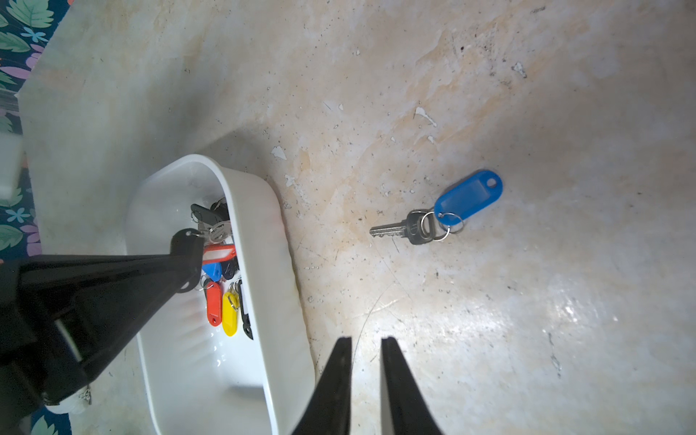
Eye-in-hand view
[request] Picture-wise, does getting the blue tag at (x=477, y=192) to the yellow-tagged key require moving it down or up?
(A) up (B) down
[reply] (B)
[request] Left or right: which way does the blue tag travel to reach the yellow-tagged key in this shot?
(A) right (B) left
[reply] (B)
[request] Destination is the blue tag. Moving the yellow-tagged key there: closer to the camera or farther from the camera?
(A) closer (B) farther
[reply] (A)
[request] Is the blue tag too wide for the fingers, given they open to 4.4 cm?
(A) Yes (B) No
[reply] (B)
